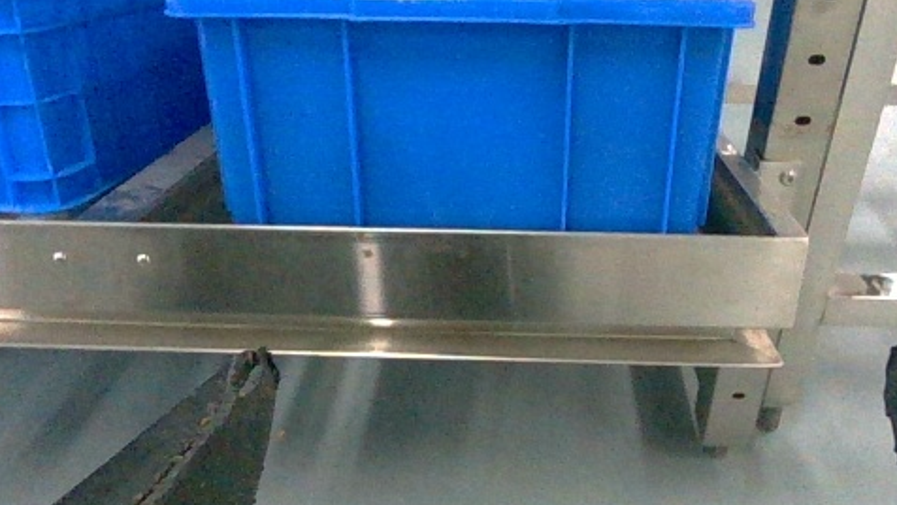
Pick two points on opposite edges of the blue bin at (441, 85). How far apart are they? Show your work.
True span ≈ 32.0 cm
Edges: (208, 81), (722, 91)
Span in the image = √((722 - 208)² + (91 - 81)²) = 514 px
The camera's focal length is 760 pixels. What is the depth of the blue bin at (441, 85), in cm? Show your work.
Distance from the camera = focal length × true span / span in the image = 760 × 32.0 / 514 = 47.3 cm
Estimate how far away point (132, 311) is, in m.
0.523
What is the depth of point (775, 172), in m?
0.619
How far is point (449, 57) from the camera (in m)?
0.455
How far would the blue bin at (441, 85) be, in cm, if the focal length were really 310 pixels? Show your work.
Distance from the camera = focal length × true span / span in the image = 310 × 32.0 / 514 = 19.3 cm
